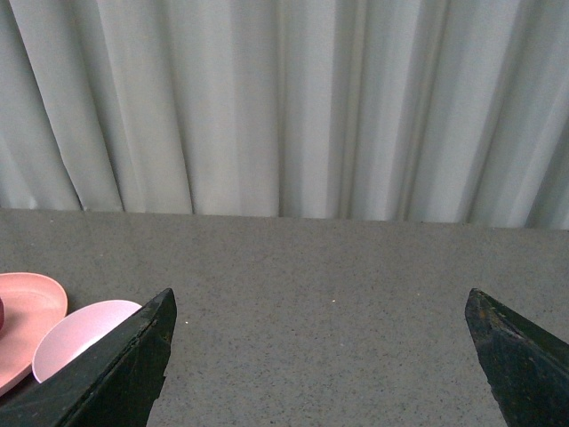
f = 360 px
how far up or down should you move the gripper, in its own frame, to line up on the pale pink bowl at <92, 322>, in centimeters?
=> 25.9 cm down
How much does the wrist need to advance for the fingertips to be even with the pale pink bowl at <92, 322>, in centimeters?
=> 23.4 cm
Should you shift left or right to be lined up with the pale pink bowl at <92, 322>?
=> Left
